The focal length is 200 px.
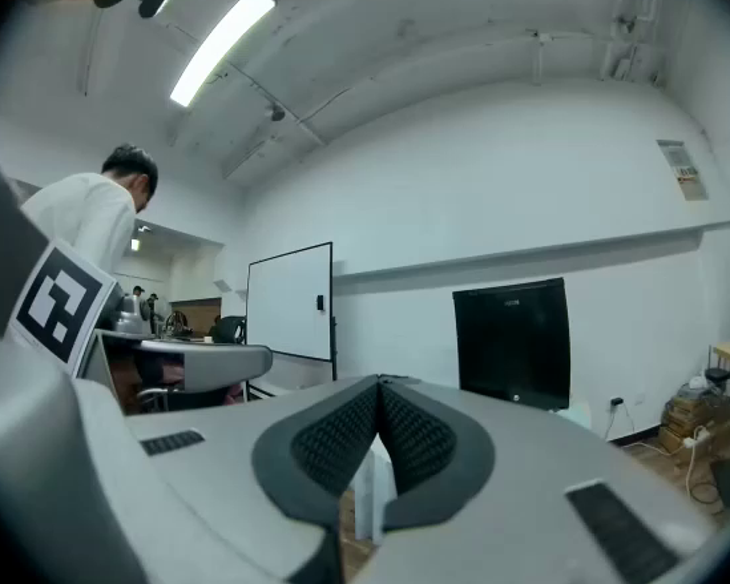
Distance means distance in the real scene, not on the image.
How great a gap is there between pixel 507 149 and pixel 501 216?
540 mm

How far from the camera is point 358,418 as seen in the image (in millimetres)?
83

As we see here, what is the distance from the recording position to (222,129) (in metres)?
1.764

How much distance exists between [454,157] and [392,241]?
0.793 metres

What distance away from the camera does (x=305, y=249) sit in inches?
64.25

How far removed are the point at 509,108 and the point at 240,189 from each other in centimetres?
364.1

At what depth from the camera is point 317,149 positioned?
1988 millimetres

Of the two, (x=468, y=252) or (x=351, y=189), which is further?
(x=351, y=189)

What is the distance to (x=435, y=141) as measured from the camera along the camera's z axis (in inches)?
50.31

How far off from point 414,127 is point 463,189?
0.816 metres

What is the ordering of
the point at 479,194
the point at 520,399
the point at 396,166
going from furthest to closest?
the point at 396,166
the point at 479,194
the point at 520,399

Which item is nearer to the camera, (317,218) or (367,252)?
(367,252)

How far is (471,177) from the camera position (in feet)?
3.722

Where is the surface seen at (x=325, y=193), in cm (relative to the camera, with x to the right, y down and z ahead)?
(-40.3, -96.2, 181.4)

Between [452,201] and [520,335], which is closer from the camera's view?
[520,335]

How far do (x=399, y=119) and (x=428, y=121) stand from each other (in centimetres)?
31.5

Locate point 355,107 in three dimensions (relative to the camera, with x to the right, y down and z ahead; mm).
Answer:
(-118, -1789, 1489)

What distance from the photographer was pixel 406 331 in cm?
143.8

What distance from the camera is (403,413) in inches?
3.15

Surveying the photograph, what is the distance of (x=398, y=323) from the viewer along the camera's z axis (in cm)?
147.6

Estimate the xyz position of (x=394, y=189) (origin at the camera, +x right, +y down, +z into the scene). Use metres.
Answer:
(0.224, -0.801, 1.431)

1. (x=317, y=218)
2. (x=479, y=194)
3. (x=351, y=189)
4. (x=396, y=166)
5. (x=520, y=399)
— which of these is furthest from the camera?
(x=317, y=218)

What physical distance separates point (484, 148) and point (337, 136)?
5.197 ft
